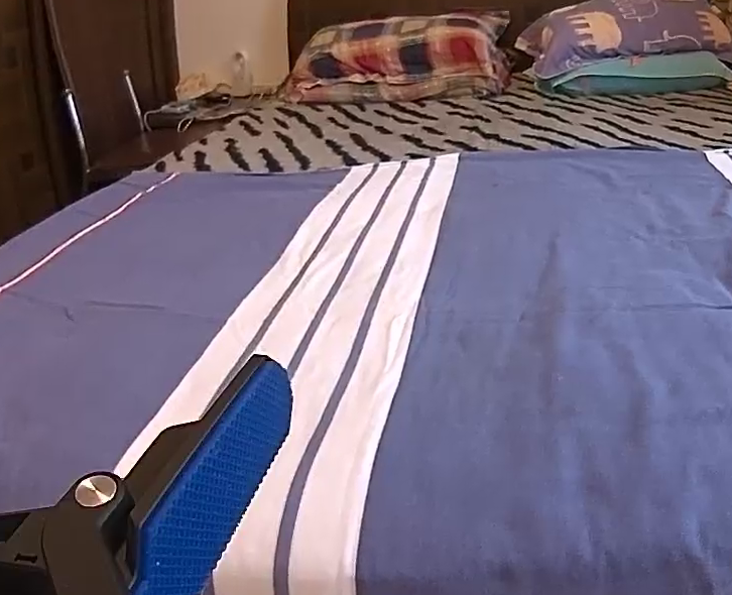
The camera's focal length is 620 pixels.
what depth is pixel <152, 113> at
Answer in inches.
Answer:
About 79.3 in
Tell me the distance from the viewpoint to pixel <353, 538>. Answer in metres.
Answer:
About 0.359 m
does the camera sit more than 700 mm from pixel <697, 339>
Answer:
No
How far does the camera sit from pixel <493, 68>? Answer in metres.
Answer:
About 1.581 m
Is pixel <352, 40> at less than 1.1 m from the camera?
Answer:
No
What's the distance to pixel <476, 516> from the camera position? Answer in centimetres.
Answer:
About 35.6 cm
